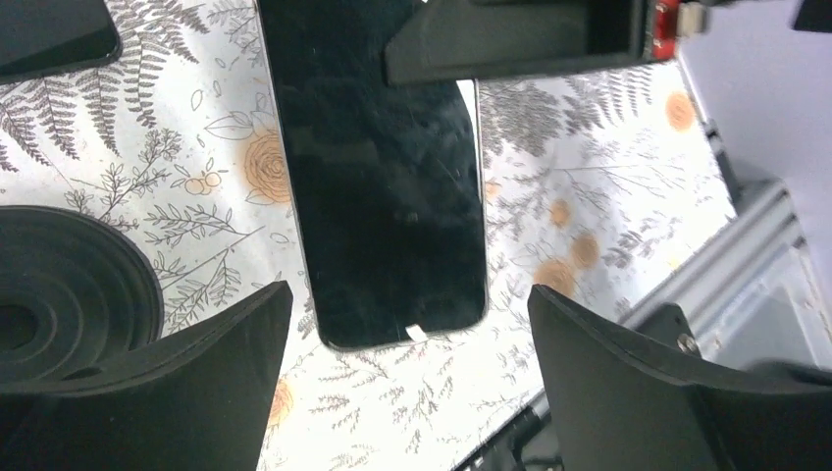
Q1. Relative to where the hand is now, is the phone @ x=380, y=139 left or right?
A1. Left

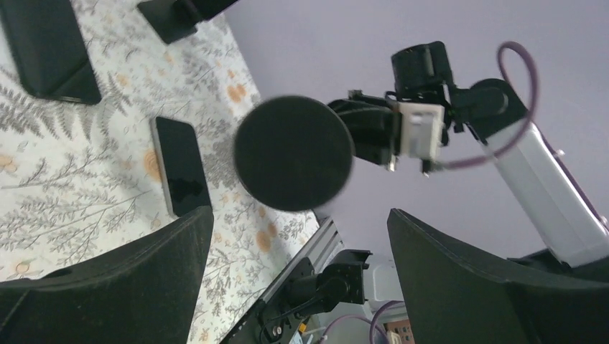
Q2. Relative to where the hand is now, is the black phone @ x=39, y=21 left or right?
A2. Left

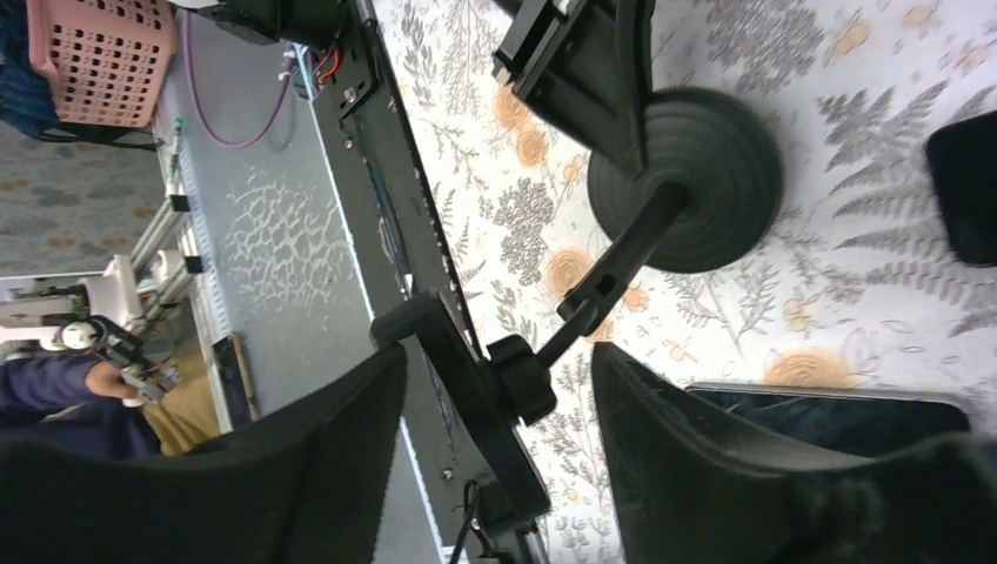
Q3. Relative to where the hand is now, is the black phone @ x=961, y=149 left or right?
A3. Right

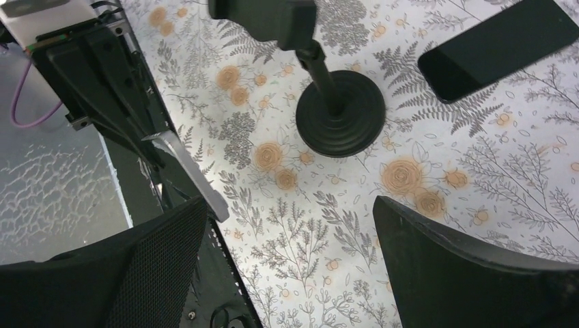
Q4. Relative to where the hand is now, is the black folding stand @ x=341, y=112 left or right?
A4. Right

